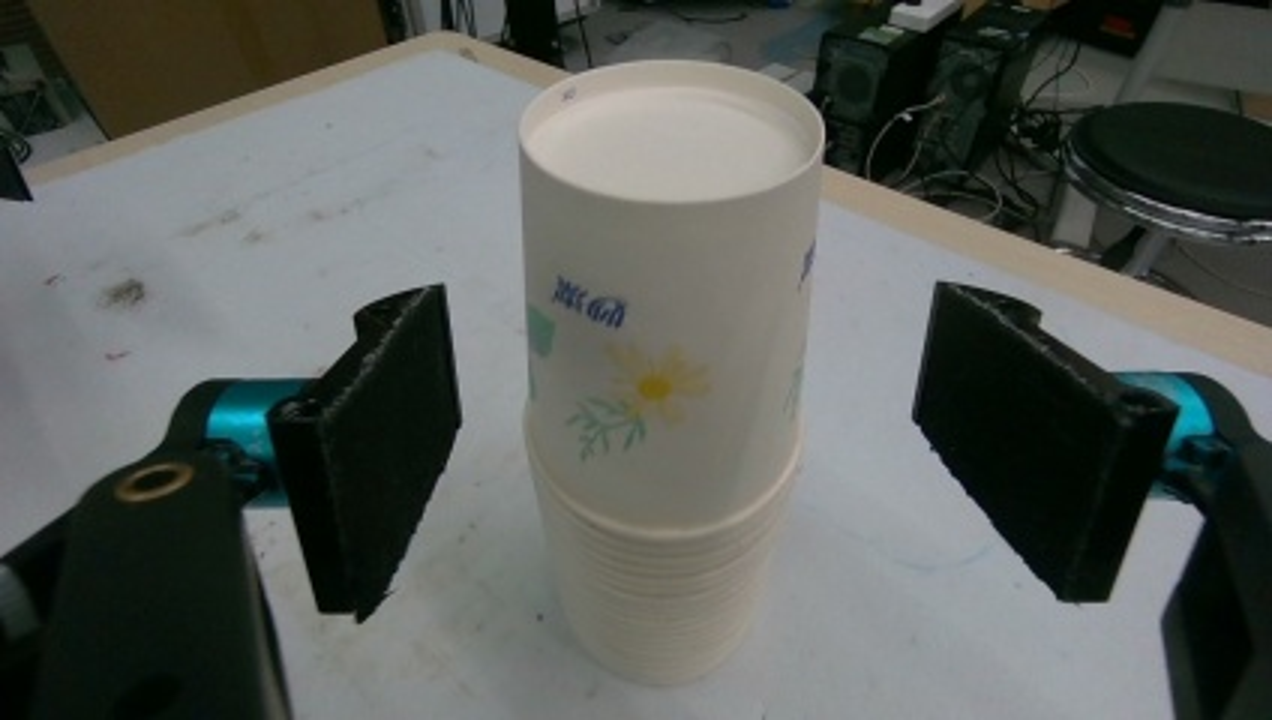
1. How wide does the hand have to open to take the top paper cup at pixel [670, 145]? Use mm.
52
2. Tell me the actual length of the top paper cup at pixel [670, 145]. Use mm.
98
